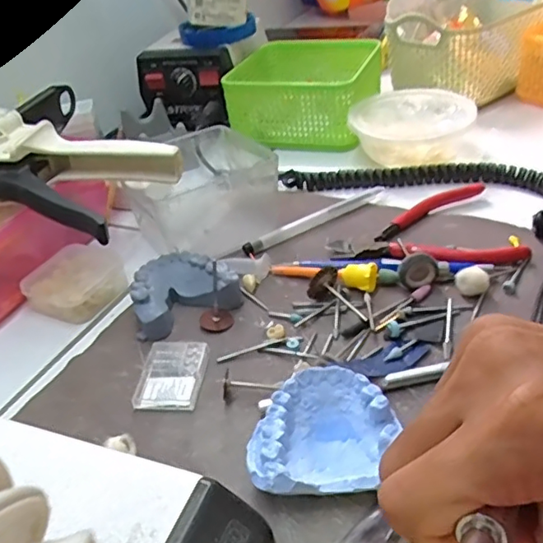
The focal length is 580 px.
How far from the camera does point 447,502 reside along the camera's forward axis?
15.3cm

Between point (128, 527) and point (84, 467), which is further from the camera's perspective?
point (84, 467)

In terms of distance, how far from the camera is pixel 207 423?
0.973ft

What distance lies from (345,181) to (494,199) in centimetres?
11.7

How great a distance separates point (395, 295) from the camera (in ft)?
1.197

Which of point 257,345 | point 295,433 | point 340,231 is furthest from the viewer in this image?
point 340,231

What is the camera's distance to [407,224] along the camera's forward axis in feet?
1.366

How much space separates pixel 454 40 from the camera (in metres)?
0.512

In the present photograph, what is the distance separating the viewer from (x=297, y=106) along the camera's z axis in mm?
524

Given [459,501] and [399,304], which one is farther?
[399,304]

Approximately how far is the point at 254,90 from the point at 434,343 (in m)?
0.310

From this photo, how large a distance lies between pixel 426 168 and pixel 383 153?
3.7 cm

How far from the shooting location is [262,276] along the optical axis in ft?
1.277

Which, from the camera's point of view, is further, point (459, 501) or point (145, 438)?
point (145, 438)

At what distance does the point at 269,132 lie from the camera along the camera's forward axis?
1.794 ft

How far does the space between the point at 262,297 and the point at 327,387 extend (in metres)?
0.109

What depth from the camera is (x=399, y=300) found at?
357 millimetres

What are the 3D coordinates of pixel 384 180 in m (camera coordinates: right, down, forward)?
(0.092, -0.074, 0.469)

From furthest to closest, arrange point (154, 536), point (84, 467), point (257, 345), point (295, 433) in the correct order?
point (257, 345) → point (295, 433) → point (84, 467) → point (154, 536)

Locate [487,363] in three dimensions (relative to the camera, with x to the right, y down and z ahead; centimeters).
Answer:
(6.2, 2.6, 16.7)

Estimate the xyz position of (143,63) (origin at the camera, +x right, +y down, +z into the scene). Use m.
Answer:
(-0.126, -0.205, 0.571)

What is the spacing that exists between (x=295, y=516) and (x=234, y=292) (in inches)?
5.86

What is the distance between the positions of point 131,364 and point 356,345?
131mm
